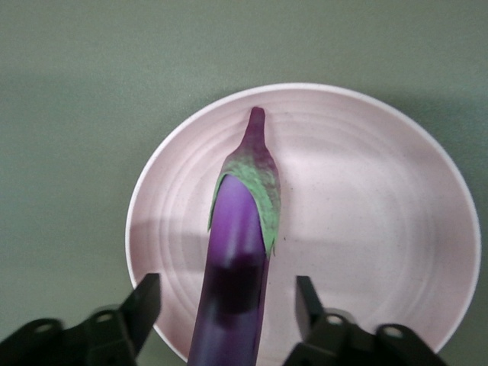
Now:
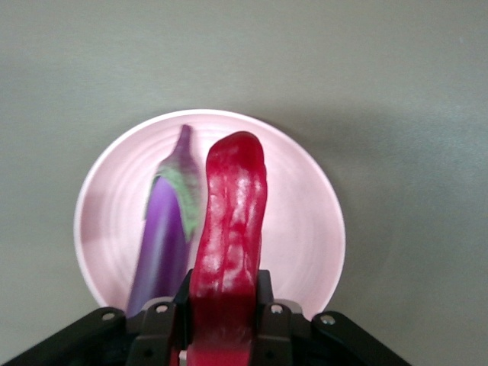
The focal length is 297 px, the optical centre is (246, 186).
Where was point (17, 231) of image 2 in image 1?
[58, 246]
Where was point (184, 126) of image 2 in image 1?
[254, 110]
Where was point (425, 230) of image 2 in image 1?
out of view
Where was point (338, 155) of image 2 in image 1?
[457, 136]
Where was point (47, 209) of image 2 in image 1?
[90, 220]
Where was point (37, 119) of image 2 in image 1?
[75, 114]
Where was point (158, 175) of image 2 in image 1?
[225, 174]
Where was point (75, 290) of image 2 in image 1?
hidden
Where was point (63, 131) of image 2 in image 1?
[105, 127]
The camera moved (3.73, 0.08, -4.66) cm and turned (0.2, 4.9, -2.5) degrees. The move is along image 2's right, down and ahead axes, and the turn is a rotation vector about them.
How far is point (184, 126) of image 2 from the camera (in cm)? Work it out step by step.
Match in image 1: (254, 110)
Lens distortion: small
Corrected for the turn = (254, 110) rotated by (-0.2, -4.9, 2.5) degrees = (232, 111)
Parallax in x = 232 - 184 = 48 px
Pixels from centre = 232 - 246 = -14 px
Depth = (focal length * move right - pixels from centre * move ahead) / parallax = (297 * 3.73 - (-14) * (-4.66)) / 48 = (1107.81 - 65.24) / 48 = 1042.57 / 48 = 21.7 cm
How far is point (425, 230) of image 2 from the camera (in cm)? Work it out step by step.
Match in image 1: out of view, so can't triangulate
Estimated depth ~ 23.2 cm
